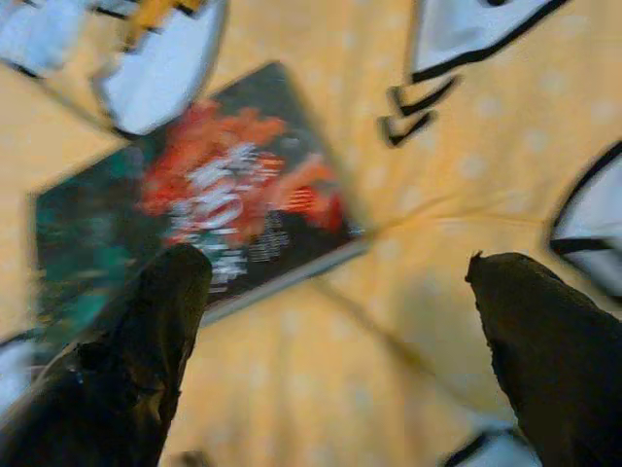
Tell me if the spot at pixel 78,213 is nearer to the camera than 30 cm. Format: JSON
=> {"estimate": true}
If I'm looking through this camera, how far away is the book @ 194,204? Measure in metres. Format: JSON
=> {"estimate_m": 0.220}
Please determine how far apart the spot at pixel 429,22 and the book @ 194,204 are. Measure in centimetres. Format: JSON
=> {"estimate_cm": 15.9}
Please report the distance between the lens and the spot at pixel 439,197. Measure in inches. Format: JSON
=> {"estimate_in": 7.0}
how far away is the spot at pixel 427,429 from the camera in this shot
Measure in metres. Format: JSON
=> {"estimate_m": 0.157}
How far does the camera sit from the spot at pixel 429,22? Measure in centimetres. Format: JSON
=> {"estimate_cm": 20.3}
